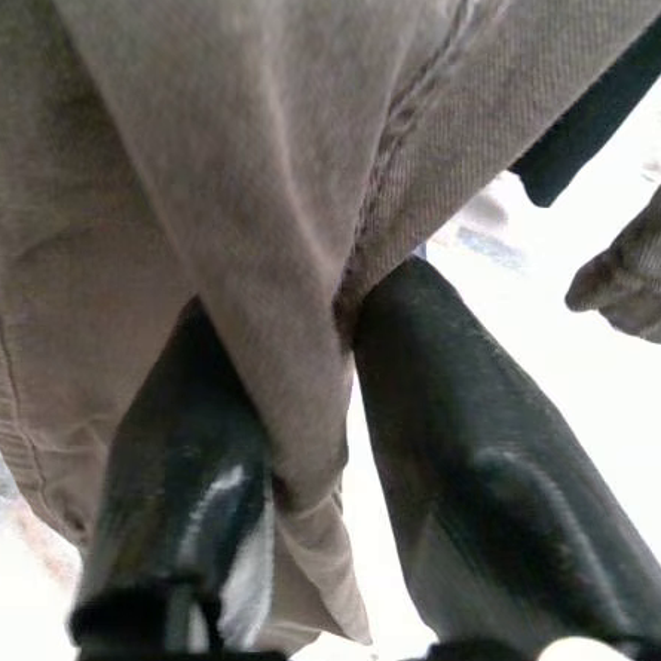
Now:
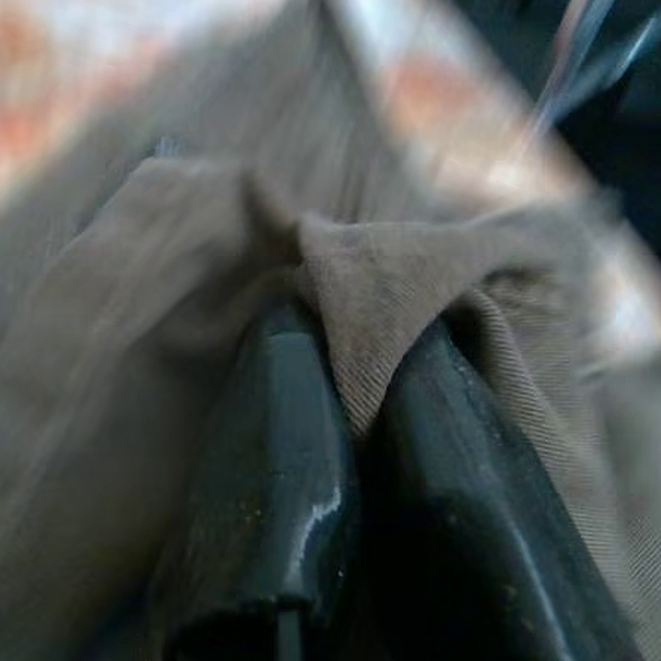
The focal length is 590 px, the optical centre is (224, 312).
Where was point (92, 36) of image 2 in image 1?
out of view
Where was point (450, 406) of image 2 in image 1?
on the gripper
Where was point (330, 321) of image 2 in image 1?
moved
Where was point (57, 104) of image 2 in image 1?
out of view
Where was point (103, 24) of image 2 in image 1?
out of view
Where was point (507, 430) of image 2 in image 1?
on the gripper
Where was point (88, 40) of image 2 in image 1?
out of view
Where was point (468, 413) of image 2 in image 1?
on the gripper
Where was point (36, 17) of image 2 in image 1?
out of view
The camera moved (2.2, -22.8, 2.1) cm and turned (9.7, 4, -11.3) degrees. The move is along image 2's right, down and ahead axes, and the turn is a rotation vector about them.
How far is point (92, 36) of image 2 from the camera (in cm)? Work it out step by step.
Same point in image 1: out of view, so can't triangulate
Depth by eye ≈ 32.7 cm
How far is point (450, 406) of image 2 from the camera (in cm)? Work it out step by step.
Same point in image 1: it moves with the camera, so can't triangulate
Depth by eye ≈ 5.8 cm
